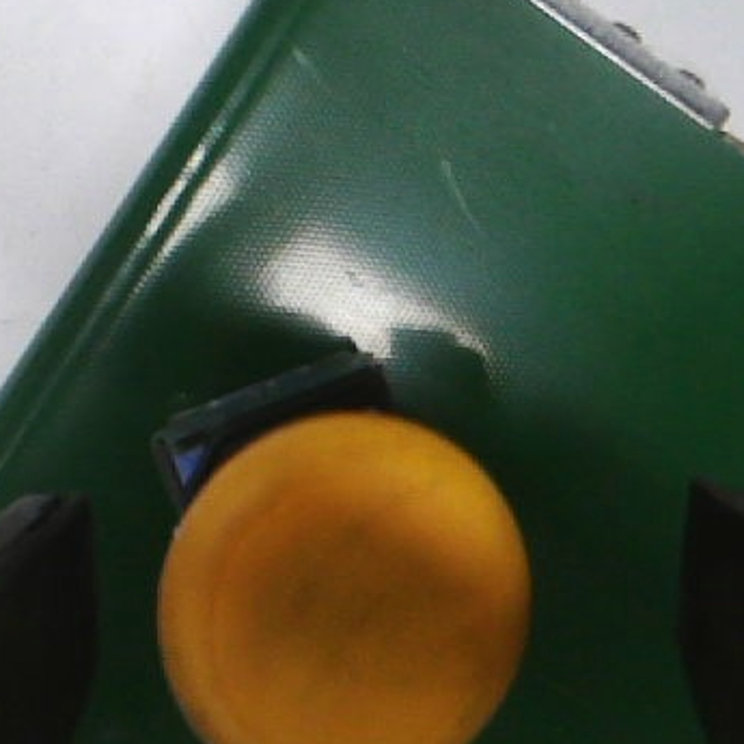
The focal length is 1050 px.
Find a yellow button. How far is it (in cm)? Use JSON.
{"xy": [346, 596], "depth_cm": 11.6}
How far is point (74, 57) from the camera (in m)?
0.24
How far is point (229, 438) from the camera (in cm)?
14.4
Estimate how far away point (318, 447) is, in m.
0.12
